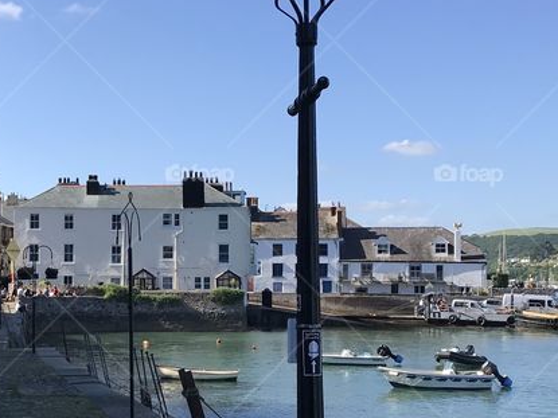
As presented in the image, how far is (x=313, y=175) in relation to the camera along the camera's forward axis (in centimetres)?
593

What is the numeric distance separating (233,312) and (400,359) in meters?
24.7

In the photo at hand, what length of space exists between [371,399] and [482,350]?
2963 cm

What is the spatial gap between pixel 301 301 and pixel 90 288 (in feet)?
236

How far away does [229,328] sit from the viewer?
246ft

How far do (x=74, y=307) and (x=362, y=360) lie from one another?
28788 mm

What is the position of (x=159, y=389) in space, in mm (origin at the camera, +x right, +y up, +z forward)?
(-2831, -4269, 21627)

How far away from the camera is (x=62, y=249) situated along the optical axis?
78.3m

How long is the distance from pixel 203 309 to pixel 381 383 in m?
32.7

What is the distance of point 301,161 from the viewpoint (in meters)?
5.93

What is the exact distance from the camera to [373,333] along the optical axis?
3044 inches

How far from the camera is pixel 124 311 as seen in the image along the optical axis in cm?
7250

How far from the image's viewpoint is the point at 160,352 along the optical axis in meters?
57.9

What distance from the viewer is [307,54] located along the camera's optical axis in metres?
5.88

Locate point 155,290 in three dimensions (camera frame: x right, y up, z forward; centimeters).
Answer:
(-1054, -699, 7811)

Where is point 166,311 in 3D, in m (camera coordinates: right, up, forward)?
(-9.20, -8.32, 74.67)

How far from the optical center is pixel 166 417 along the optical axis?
20.5 meters

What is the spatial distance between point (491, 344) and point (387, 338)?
25.7ft
